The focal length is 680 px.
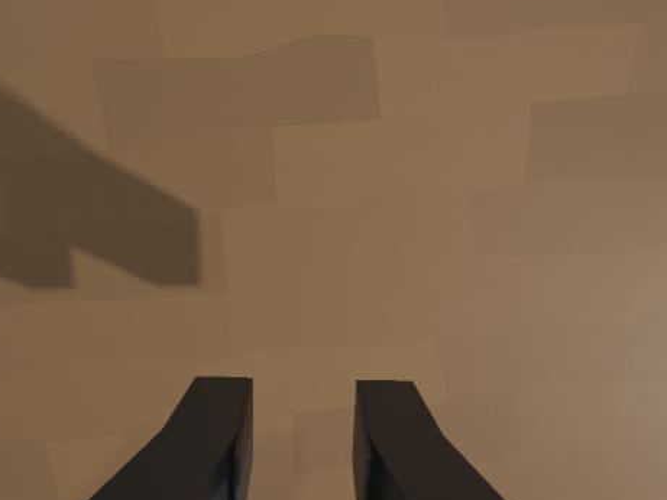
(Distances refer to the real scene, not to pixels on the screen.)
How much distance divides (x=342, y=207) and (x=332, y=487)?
0.063m

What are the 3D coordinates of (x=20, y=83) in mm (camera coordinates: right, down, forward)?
(-56, -30, 122)

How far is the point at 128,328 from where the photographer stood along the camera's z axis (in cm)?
13.6

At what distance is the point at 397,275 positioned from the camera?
5.41 inches

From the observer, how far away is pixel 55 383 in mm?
138

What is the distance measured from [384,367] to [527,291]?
0.110ft

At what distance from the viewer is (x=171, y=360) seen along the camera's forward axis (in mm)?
138

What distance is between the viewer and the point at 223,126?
12.7 centimetres

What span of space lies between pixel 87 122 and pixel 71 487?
0.078 metres

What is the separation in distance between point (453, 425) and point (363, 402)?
0.053 metres

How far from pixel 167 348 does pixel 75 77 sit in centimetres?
5.5

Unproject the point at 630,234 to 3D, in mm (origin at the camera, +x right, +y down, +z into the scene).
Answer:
(60, -3, 139)

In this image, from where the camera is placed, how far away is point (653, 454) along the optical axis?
154 mm

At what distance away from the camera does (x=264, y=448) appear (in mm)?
146

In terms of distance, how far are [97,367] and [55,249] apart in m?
0.026

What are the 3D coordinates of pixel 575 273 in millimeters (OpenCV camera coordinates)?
(50, 5, 141)

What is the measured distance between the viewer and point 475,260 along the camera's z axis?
138mm

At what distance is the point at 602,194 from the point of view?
5.37 inches
